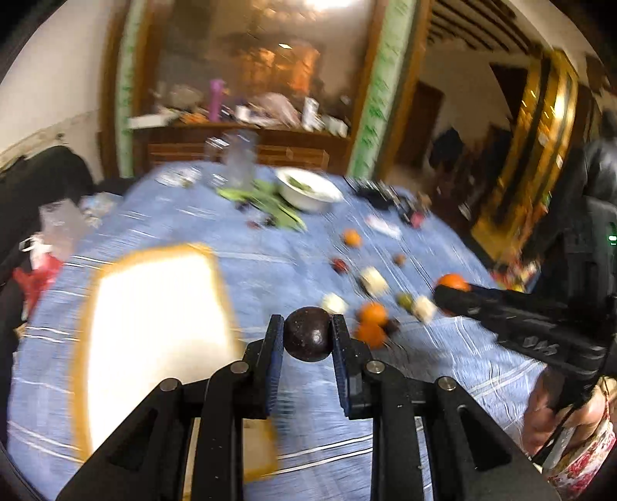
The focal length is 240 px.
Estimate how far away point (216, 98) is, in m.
0.898
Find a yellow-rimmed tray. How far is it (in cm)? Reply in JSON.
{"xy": [154, 308], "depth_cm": 26.0}
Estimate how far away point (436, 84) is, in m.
2.675
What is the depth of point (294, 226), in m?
0.464
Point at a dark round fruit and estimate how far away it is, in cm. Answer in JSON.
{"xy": [307, 339], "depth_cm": 11.0}
